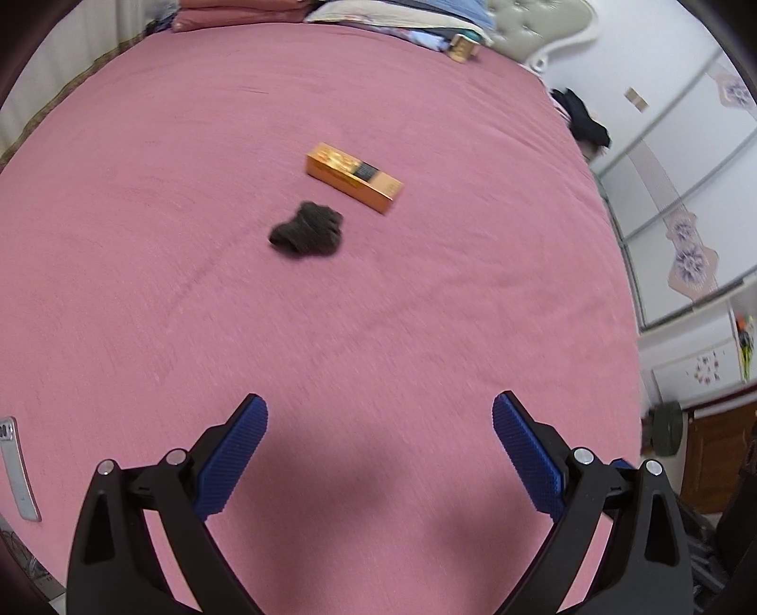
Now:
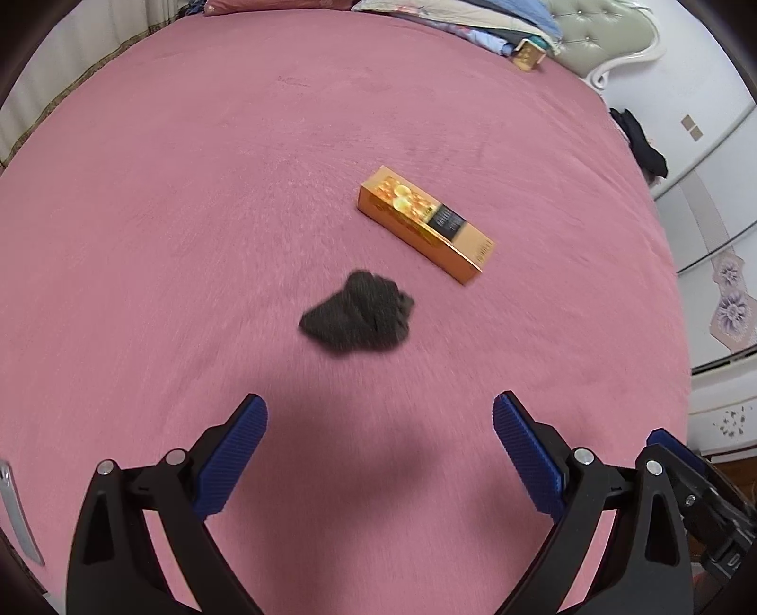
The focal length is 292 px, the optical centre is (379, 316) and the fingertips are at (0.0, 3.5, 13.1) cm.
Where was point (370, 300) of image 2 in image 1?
[312, 213]
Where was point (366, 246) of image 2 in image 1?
[313, 193]
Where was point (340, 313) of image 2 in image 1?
[294, 224]
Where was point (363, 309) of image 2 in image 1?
[308, 219]
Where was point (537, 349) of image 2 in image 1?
[448, 256]
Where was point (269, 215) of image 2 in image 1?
[244, 181]
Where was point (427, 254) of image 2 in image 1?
[355, 196]
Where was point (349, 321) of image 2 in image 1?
[299, 226]
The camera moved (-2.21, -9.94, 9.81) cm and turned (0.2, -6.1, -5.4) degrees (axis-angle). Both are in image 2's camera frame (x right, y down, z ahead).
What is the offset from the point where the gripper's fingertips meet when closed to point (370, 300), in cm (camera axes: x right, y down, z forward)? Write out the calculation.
Same point in image 1: (312, 213)
Lens distortion: too large to triangulate
Estimated depth ~ 19.7 cm
Right of the camera = (x - centre x) * depth / focal length = (370 - 379) * 19.7 / 292 = -0.6 cm
Down from the camera = (y - centre y) * depth / focal length = (300 - 316) * 19.7 / 292 = -1.1 cm
Offset = (right, down, depth) - fingertips = (-0.6, -1.1, 19.7) - (0.0, 3.5, 13.1) = (-0.6, -4.6, 6.6) cm
Is that point where the fingertips would close? no
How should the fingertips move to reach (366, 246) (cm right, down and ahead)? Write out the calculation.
Same point in image 1: (313, 193)
Lens distortion: too large to triangulate
Estimated depth ~ 25.7 cm
Right of the camera = (x - centre x) * depth / focal length = (366 - 379) * 25.7 / 292 = -1.1 cm
Down from the camera = (y - centre y) * depth / focal length = (246 - 316) * 25.7 / 292 = -6.2 cm
Offset = (right, down, depth) - fingertips = (-1.1, -6.2, 25.7) - (0.0, 3.5, 13.1) = (-1.1, -9.7, 12.6) cm
Is that point where the fingertips would close? no
